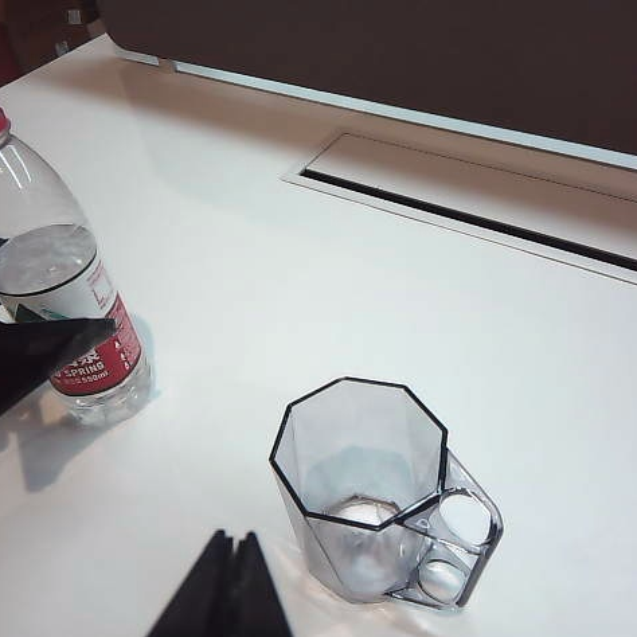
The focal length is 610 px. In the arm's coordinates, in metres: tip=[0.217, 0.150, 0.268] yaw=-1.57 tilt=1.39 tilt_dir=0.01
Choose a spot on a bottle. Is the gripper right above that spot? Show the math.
Bottle: pixel (20, 218)
Going straight down, the gripper lands: below the picture
Offset right in the picture: about -0.148 m
Offset up in the picture: about 0.231 m
Picture right, in the arm's axes = (cos(yaw), sin(yaw)) = (cos(-1.57), sin(-1.57)) = (0.001, -1.000)
Picture up, in the arm's axes = (-sin(yaw), cos(yaw)) = (1.000, 0.001)
Move = offset right * picture right + offset up * picture up = -0.148 * (0.001, -1.000) + 0.231 * (1.000, 0.001) = (0.231, 0.148) m
Goal = tip + move = (0.217, 0.150) + (0.231, 0.148) = (0.448, 0.298) m
Length of the move = sqrt(0.231^2 + 0.148^2) = 0.274 m
Lined up (within 0.02 m)? 0.274 >= 0.02, so no
